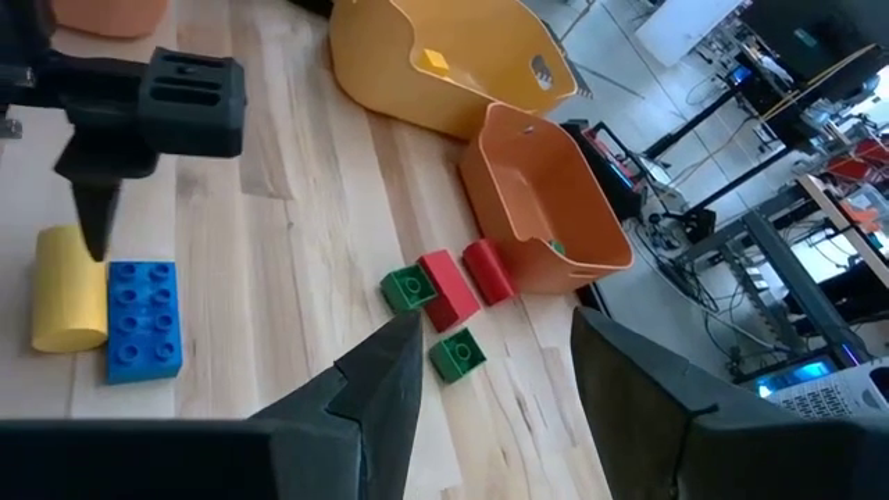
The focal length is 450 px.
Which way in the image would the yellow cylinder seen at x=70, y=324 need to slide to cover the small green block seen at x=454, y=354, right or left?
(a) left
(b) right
(b) right
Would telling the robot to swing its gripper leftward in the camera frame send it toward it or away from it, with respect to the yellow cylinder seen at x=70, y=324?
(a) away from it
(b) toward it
(b) toward it
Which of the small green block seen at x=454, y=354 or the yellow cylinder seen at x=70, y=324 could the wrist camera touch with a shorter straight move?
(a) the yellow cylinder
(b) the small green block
(a) the yellow cylinder
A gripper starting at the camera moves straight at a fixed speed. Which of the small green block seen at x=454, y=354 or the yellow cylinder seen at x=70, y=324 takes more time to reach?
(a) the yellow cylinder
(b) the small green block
(b) the small green block
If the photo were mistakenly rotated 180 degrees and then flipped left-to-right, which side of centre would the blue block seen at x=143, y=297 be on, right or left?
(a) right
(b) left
(b) left
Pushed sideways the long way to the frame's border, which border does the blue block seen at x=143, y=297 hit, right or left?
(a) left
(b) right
(b) right
